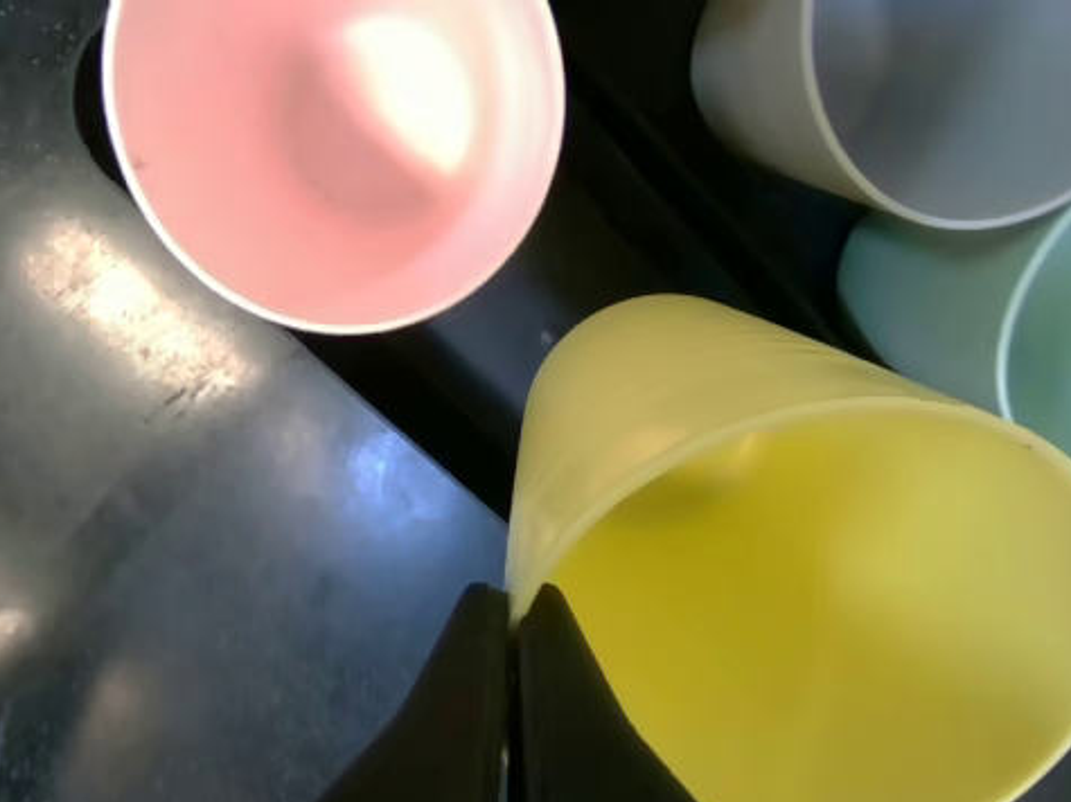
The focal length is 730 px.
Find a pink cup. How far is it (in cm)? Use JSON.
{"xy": [339, 125], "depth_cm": 19.7}
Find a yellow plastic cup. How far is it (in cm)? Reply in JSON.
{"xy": [830, 553], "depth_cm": 13.2}
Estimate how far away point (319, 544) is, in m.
0.240
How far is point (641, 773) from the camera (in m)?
0.061
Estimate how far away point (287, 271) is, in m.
0.140
